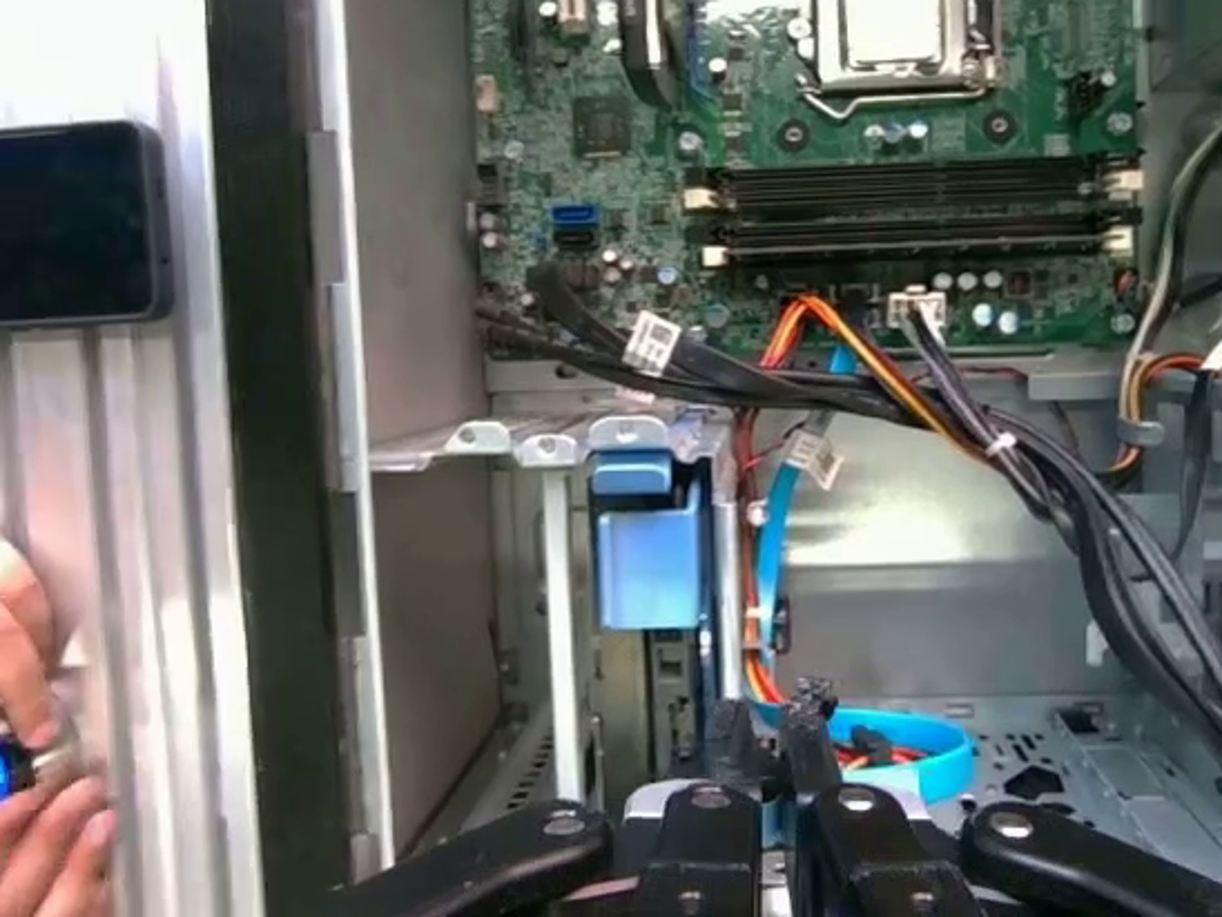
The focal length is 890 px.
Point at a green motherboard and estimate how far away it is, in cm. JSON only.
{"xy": [879, 103], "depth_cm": 32.3}
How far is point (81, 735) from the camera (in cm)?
37.7
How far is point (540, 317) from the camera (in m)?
0.330
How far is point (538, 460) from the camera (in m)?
0.195
